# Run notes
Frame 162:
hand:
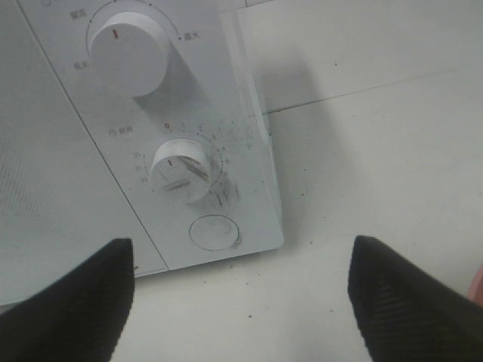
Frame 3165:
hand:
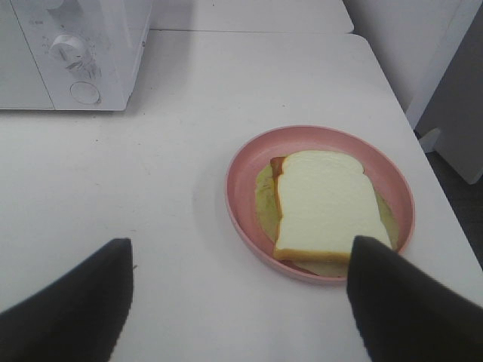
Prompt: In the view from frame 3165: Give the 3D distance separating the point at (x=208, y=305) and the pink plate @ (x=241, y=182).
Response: Approximately 0.145 m

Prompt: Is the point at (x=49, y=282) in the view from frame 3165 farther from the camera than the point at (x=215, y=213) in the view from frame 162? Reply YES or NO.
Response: YES

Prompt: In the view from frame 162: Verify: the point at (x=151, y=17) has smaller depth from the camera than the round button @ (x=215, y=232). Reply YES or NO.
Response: YES

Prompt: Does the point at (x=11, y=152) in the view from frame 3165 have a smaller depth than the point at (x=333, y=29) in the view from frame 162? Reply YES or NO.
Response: YES

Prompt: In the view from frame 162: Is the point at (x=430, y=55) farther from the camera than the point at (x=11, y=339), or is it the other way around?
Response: The point at (x=430, y=55)

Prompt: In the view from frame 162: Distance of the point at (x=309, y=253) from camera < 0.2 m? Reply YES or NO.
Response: NO

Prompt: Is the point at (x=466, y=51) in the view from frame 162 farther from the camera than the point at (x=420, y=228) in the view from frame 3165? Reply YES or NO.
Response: YES

